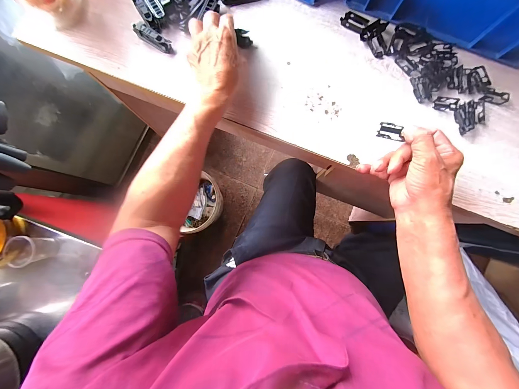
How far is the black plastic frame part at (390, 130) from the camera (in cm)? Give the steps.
Endpoints: (376, 134), (404, 140)
Real size ≈ 4.0 cm
Apparent size = √((404 − 376)² + (140 − 134)²) = 29 px
Focal length ≈ 220 px
Distance from the camera = focal length × real size ÷ apparent size = 220 × 4.0 ÷ 29 = 30.3 cm
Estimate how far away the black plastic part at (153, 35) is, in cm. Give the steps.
Endpoints: (133, 24), (173, 52)
Real size ≈ 8.7 cm
Apparent size = √((173 − 133)² + (52 − 24)²) = 49 px
Distance from the camera = focal length × real size ÷ apparent size = 220 × 8.7 ÷ 49 = 39.1 cm
